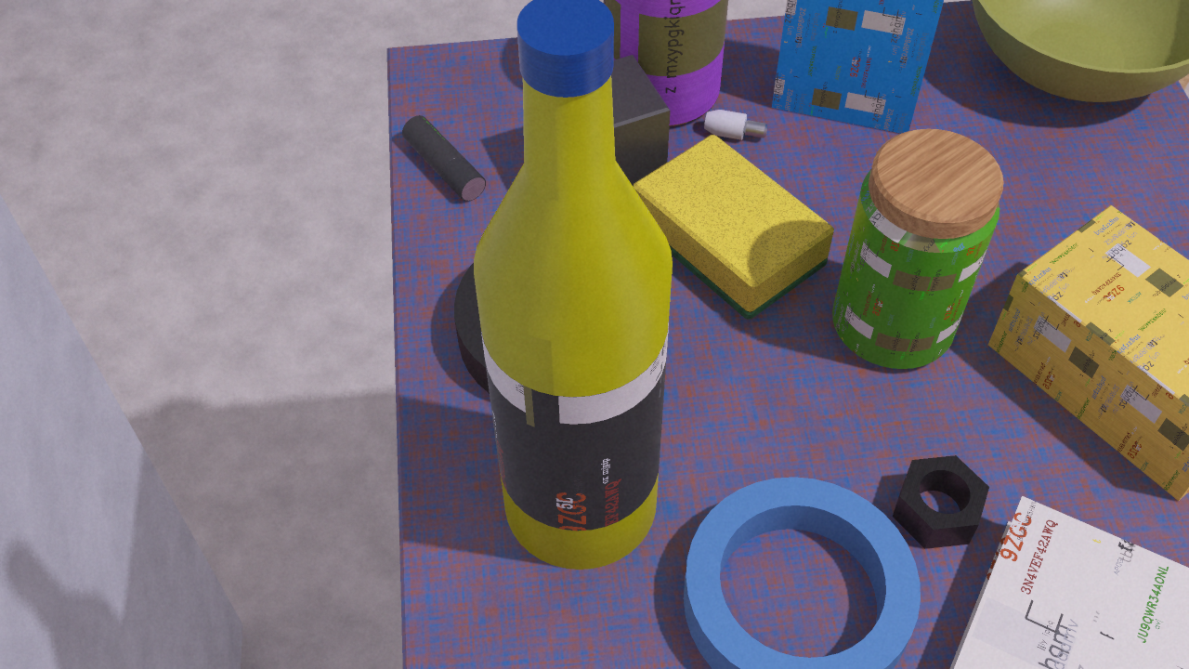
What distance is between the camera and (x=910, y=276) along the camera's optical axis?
61.0cm

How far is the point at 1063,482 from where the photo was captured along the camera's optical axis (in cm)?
63.5

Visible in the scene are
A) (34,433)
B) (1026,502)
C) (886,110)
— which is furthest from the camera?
(34,433)

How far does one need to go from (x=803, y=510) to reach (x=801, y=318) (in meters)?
0.133

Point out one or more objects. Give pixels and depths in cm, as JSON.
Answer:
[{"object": "battery", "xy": [444, 158], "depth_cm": 74.8}, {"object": "bottle", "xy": [574, 308], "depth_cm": 45.1}]

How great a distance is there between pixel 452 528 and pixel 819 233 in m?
0.256

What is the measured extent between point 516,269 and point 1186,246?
0.461 meters

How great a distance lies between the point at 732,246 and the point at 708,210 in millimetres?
29

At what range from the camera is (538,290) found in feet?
1.477

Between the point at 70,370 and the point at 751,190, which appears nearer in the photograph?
the point at 751,190

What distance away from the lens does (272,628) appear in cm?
152.3

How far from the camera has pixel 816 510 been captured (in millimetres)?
602

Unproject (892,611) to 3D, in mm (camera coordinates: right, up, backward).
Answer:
(134, -125, -568)

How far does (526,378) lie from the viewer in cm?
48.6

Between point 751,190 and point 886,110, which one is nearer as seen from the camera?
point 751,190

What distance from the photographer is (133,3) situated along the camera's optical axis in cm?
222.3

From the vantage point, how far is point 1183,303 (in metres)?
0.623

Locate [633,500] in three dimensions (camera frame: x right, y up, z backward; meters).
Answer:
(0.018, -0.075, -0.573)
